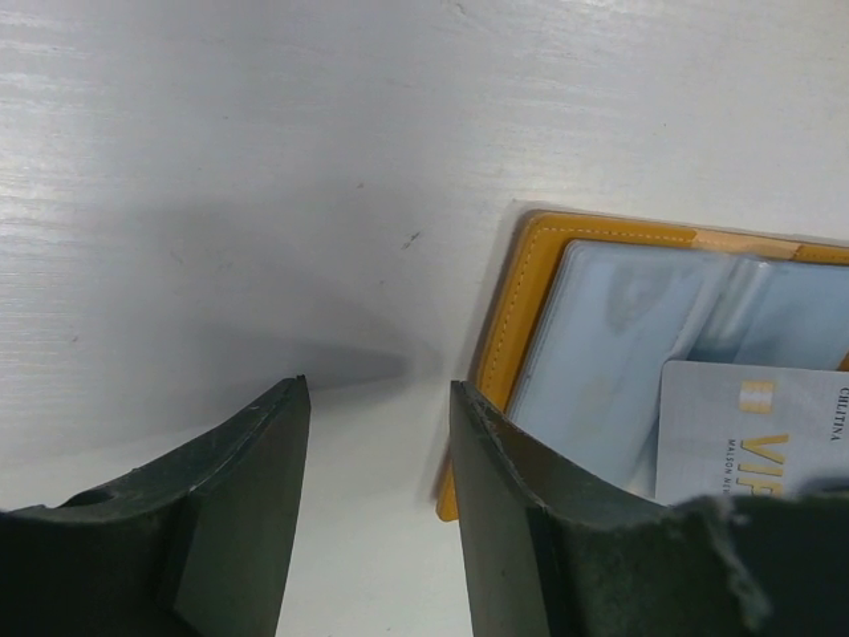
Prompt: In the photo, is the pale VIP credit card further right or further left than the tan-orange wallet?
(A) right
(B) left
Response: A

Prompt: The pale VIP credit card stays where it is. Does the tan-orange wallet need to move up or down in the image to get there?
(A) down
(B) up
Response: A

